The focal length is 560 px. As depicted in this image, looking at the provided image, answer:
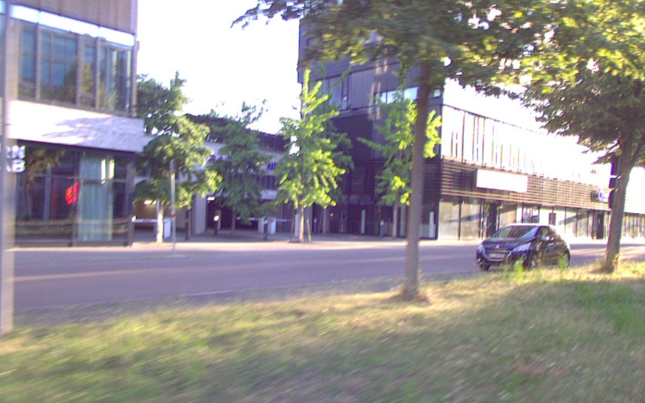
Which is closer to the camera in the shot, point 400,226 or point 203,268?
point 203,268

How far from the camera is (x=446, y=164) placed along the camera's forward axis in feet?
115

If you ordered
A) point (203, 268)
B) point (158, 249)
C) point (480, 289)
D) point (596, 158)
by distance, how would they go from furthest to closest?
1. point (596, 158)
2. point (158, 249)
3. point (203, 268)
4. point (480, 289)

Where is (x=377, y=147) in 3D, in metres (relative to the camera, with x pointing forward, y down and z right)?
(33.24, -2.99, 3.12)

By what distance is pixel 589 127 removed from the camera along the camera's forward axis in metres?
16.6

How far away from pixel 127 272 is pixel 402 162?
2252 cm

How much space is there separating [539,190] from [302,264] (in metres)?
32.7

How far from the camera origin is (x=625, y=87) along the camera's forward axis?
15904 millimetres

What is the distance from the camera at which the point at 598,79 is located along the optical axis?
52.0 ft

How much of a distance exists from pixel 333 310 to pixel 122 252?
11.3m

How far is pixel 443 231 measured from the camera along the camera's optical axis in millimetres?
37948

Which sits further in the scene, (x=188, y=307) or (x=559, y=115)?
(x=559, y=115)

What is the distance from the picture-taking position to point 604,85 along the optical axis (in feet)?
51.1

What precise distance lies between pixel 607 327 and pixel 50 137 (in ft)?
53.9

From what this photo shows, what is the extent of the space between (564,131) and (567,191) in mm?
32764

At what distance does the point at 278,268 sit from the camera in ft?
49.9

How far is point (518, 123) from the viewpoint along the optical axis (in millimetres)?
42101

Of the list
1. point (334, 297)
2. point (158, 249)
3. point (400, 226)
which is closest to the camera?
point (334, 297)

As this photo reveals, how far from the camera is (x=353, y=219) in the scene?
1677 inches

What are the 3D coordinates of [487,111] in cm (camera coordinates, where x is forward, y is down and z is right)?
(3848, -563, 1065)

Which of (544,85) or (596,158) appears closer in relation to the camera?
(544,85)

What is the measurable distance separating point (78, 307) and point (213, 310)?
8.08 feet

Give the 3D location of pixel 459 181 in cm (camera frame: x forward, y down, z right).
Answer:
(3696, -120, 858)
